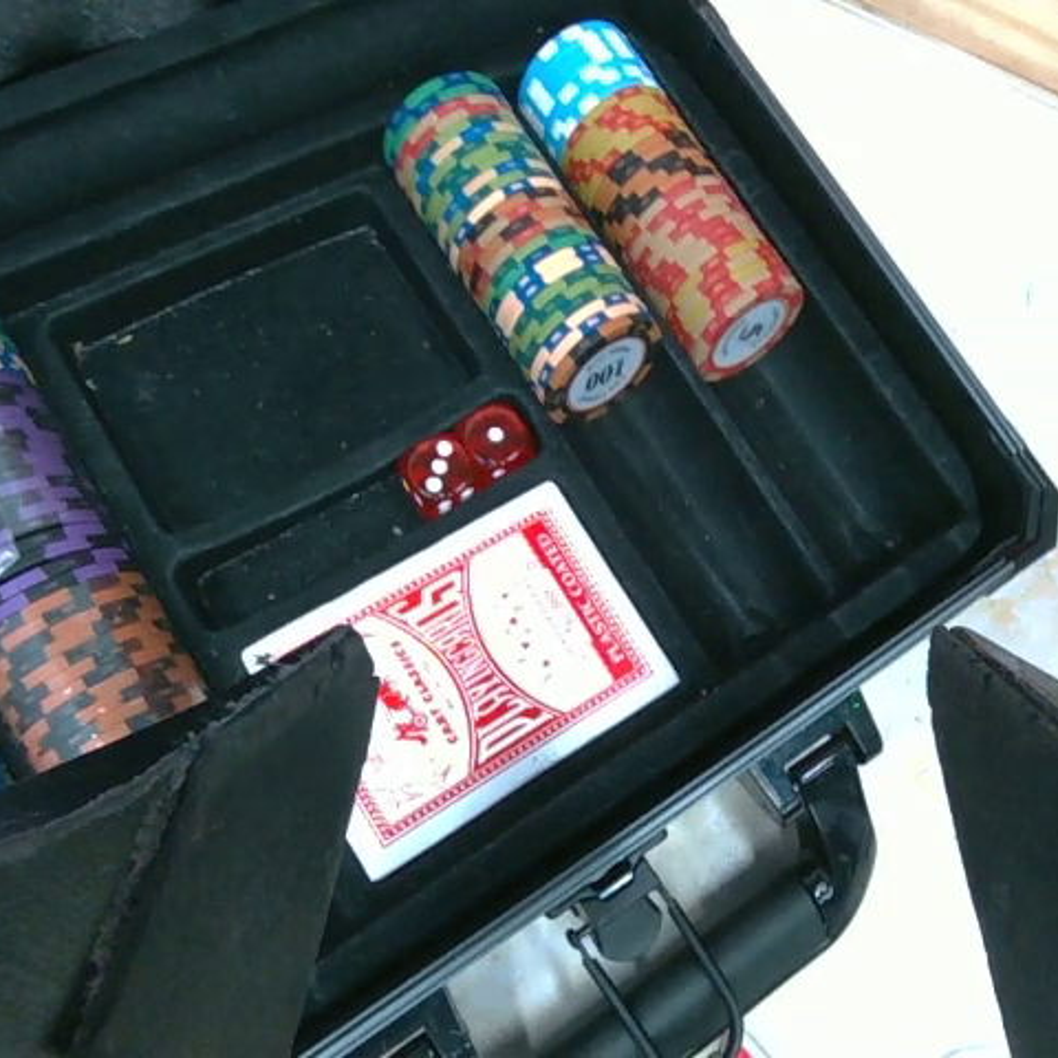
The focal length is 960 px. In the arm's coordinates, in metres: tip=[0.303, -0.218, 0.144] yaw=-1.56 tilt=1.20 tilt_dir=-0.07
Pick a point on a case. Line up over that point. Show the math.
Case: at (84, 159)
Going straight down, the gripper lands at: (570, 729)
Offset right in the picture ≈ -0.128 m
Offset up in the picture ≈ 0.129 m
Picture right, in the arm's axes = (cos(yaw), sin(yaw)) = (cos(-1.56), sin(-1.56)) = (0.011, -1.000)
Picture up, in the arm's axes = (-sin(yaw), cos(yaw)) = (1.000, 0.011)
Move = offset right * picture right + offset up * picture up = -0.128 * (0.011, -1.000) + 0.129 * (1.000, 0.011) = (0.128, 0.129) m
Goal = tip + move = (0.303, -0.218) + (0.128, 0.129) = (0.431, -0.089) m
Length of the move = sqrt(0.128^2 + 0.129^2) = 0.182 m
Lined up before the move (within 0.02 m)? 0.182 >= 0.02, so no
